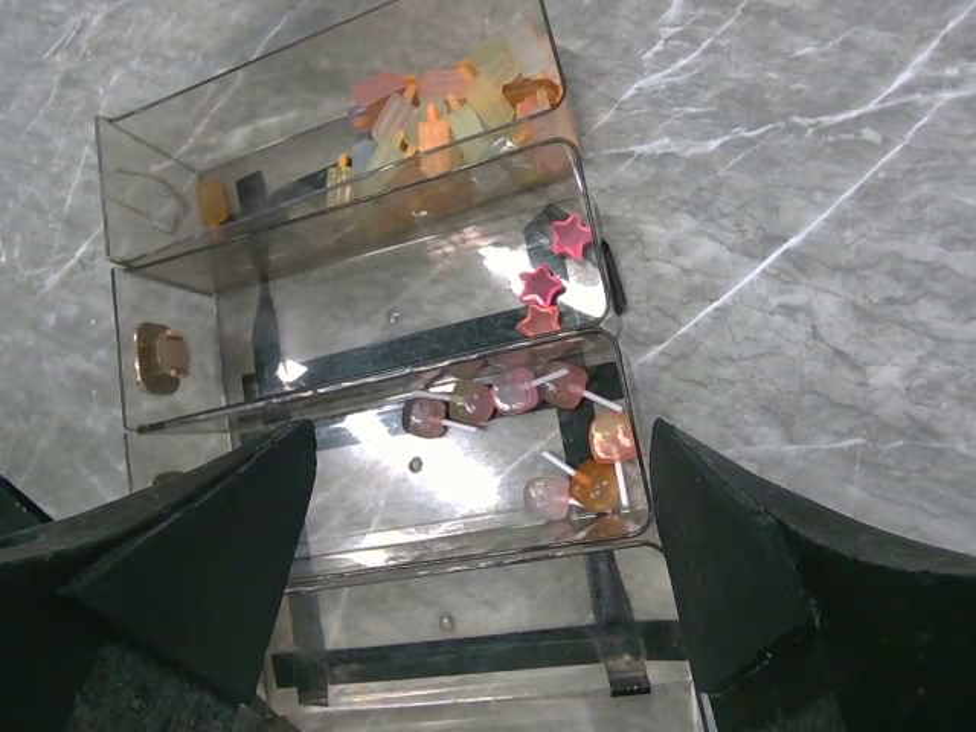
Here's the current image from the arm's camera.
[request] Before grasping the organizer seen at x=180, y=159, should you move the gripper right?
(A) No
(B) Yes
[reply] (A)
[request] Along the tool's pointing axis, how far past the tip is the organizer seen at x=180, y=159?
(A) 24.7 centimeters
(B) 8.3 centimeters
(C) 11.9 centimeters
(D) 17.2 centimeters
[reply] (A)
